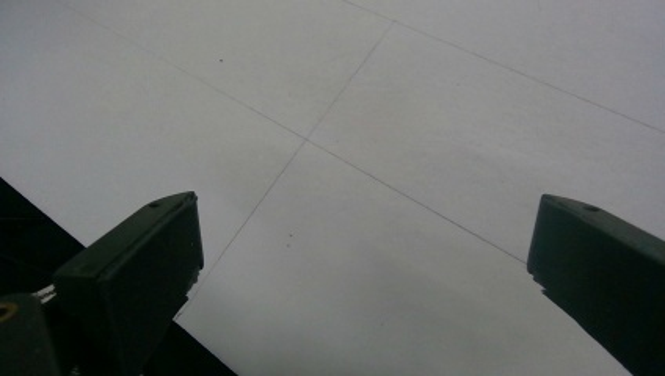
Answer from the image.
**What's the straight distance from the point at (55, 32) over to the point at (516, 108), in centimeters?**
29.5cm.

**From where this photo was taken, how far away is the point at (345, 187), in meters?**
0.173m.

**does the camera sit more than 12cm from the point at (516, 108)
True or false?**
True.

